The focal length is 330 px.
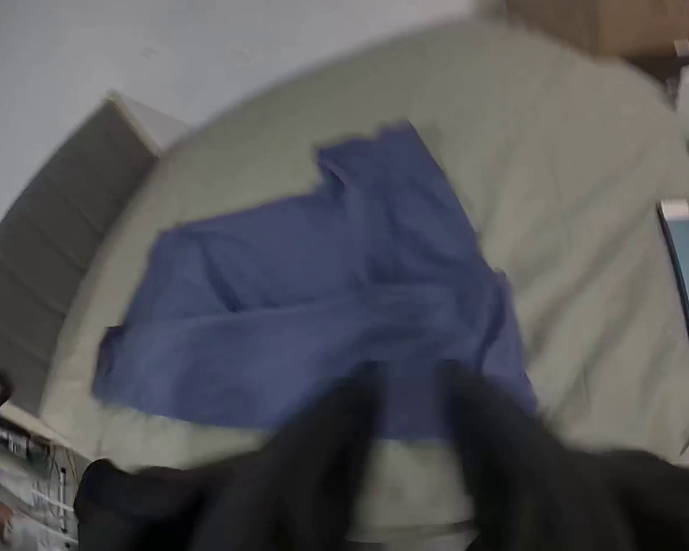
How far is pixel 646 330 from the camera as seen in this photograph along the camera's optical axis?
18.0cm

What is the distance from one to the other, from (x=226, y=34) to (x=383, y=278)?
110.6cm

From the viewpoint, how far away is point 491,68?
48.1cm

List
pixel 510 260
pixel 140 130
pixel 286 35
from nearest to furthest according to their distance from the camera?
pixel 510 260, pixel 286 35, pixel 140 130

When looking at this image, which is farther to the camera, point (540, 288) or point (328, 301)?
point (328, 301)

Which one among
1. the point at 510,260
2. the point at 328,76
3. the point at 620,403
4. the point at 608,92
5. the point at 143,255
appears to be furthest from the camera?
the point at 328,76

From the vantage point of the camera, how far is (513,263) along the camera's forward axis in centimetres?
27.3

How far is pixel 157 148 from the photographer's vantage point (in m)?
1.257

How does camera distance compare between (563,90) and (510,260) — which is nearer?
(510,260)

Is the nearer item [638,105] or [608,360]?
[608,360]

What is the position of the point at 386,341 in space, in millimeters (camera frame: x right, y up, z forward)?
(33, -54, 263)

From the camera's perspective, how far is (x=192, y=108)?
112.7 cm

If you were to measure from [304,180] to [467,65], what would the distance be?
406 millimetres

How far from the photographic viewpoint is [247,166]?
0.648m

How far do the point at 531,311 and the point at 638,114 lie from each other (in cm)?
34.3

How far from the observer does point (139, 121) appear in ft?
3.834

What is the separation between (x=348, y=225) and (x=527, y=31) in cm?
66.9

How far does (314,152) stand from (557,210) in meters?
0.414

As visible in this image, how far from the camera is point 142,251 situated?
26.99 inches

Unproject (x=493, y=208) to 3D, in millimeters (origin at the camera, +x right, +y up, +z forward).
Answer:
(157, 70, 315)

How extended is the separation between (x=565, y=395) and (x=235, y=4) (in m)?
1.275

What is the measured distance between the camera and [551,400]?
0.655 ft

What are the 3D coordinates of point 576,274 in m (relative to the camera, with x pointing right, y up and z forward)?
(0.200, -0.004, 0.236)
